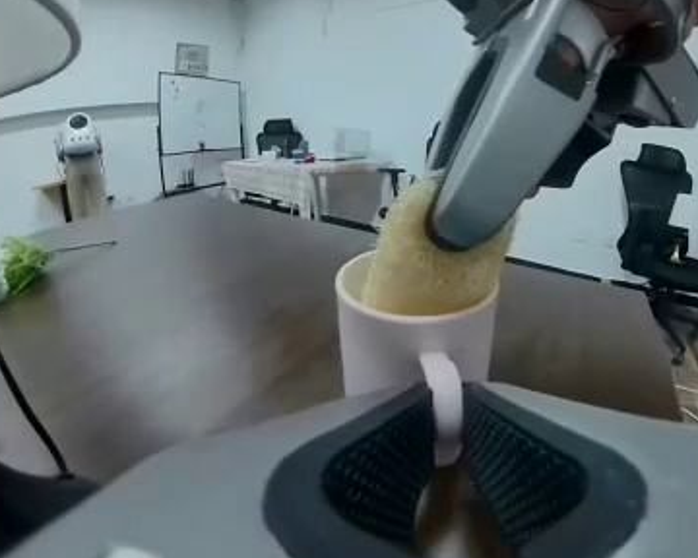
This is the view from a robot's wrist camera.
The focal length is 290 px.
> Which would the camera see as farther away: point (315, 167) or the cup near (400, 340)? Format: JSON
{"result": "point (315, 167)"}
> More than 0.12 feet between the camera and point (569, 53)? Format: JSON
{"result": true}
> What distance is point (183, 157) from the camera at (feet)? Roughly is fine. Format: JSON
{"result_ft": 11}
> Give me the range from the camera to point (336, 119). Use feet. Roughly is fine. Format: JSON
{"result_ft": 9}
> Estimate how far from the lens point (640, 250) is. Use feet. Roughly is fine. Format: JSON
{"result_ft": 4}
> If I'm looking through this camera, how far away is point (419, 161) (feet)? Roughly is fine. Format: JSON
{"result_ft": 7}
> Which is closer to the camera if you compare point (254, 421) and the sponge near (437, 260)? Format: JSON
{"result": "sponge near (437, 260)"}
